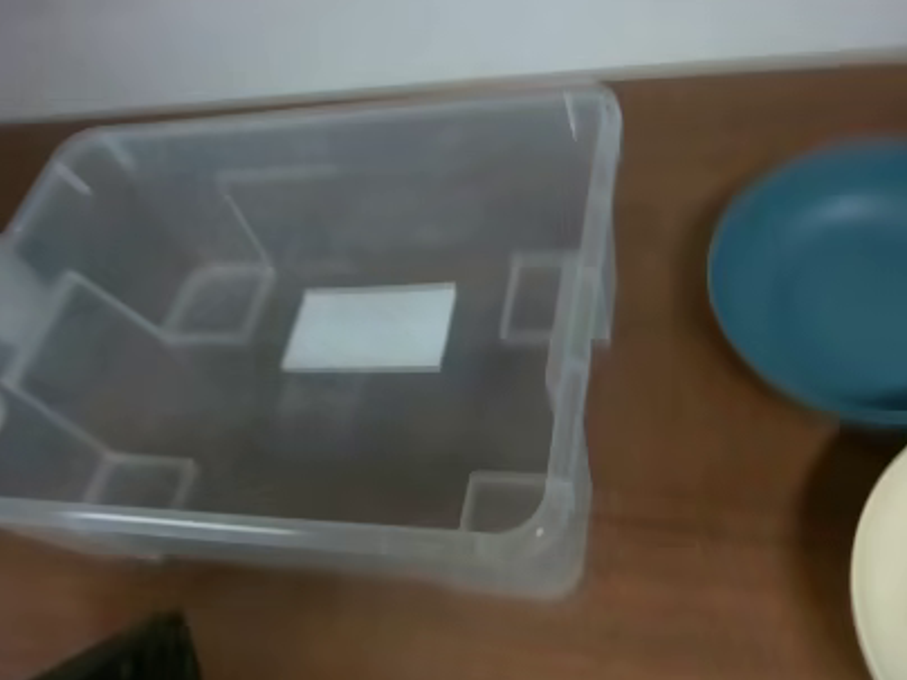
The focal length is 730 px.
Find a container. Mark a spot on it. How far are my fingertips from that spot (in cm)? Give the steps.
Where the fingertips would meet: at (544, 648), depth ≈ 9.5 cm
Container: at (286, 371), depth ≈ 53.0 cm
Forward = object depth - fingertip depth = 53.0 - 9.5 = 43.5 cm
Right of the fingertips ≈ -18.9 cm
Down from the fingertips ≈ -4.2 cm
Distance = √(forward² + right² + down²) = √(43.5² + (-18.9)² + (-4.2)²) = 47.6 cm
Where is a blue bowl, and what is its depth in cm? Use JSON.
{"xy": [899, 268], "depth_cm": 46.4}
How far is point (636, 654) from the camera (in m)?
0.381
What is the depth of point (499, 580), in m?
0.417
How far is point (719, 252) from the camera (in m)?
0.450
